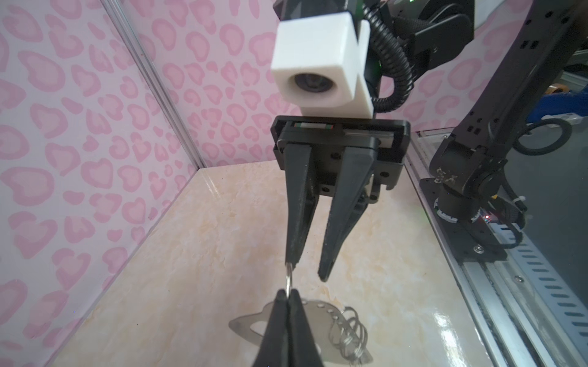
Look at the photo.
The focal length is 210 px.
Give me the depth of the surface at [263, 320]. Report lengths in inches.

13.8in

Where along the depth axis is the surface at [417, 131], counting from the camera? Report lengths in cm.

65.5cm

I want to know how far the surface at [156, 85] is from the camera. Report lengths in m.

0.666m

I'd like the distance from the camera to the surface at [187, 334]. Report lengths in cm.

36.2cm

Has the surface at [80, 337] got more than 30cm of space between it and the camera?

Yes

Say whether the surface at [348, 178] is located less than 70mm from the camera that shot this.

No

